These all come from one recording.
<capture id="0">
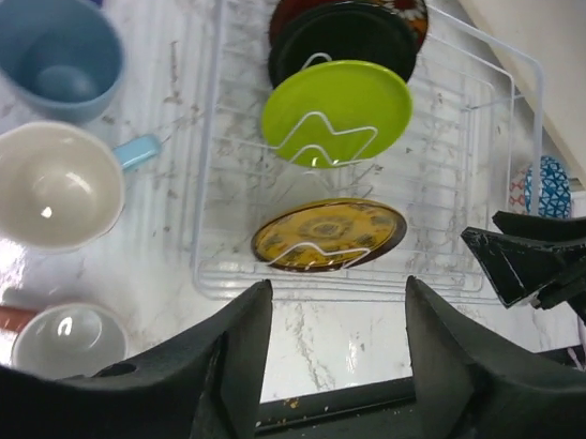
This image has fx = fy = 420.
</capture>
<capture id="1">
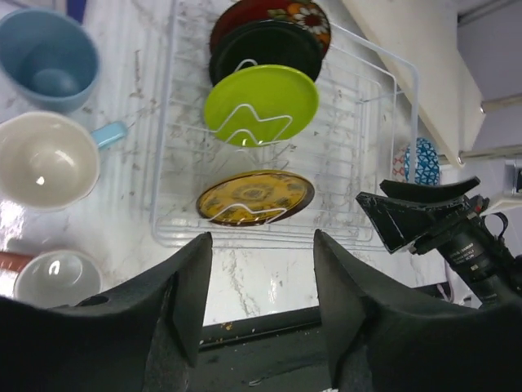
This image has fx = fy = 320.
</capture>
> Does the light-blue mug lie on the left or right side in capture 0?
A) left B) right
A
